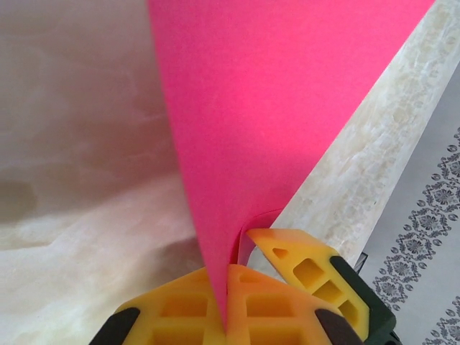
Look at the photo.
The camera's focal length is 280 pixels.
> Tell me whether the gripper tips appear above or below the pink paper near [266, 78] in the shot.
below
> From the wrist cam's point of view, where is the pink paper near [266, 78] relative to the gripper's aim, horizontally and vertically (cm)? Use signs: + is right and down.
[1.7, -5.5]
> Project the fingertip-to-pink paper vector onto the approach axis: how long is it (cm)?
6.3
